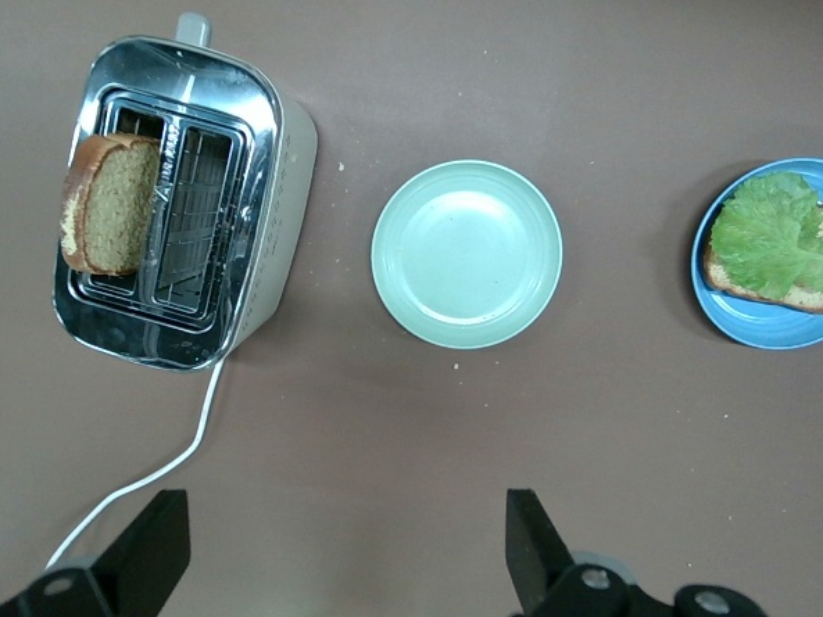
- If a zoomed-in crop is centered on the bread slice at (111, 176) and I want it on the toaster at (238, 144) instead, which way do I slide the crop, right or left?
= right
- With pixel x increasing to the right, is the toaster at (238, 144)'s x-coordinate minus the image centre's x negative or positive?
= negative
